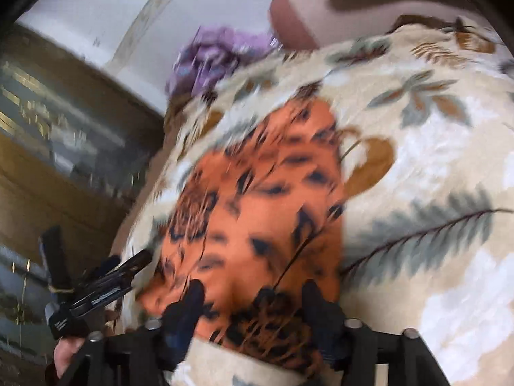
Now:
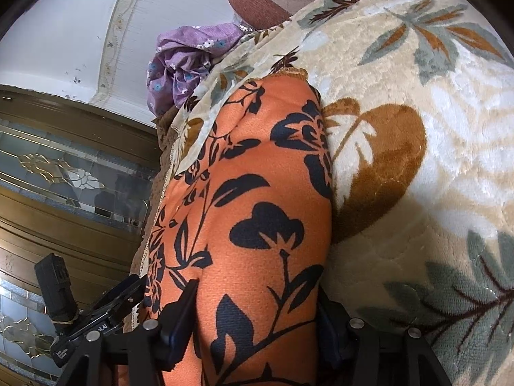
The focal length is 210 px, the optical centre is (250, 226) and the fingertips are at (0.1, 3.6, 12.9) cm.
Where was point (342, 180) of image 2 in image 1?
[345, 171]
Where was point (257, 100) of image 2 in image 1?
[300, 116]
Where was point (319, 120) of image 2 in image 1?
[335, 135]
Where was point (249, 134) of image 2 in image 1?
[292, 136]
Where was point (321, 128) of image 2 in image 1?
[335, 140]
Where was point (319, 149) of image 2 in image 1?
[333, 153]
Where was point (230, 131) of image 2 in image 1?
[276, 131]
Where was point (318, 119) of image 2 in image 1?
[334, 134]
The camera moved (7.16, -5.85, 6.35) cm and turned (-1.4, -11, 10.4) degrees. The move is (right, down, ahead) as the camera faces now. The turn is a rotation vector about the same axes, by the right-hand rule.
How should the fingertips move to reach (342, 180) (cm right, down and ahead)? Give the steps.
Match in image 1: (345, 171)
Lens distortion: too large to triangulate
Depth by eye ≈ 11.7 cm
Right of the camera ≈ 5.6 cm
Down from the camera ≈ -2.8 cm
From the fingertips = (right, down, depth) − fingertips = (5.6, -2.8, 11.7) − (0.1, 3.6, 12.9) = (5.5, -6.4, -1.2) cm
Between the fingers? no
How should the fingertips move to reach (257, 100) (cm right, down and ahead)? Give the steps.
Match in image 1: (300, 116)
Lens distortion: too large to triangulate
Depth by eye ≈ 12.8 cm
Right of the camera ≈ 0.4 cm
Down from the camera ≈ -8.8 cm
From the fingertips = (right, down, depth) − fingertips = (0.4, -8.8, 12.8) − (0.1, 3.6, 12.9) = (0.3, -12.4, -0.1) cm
Between the fingers? no
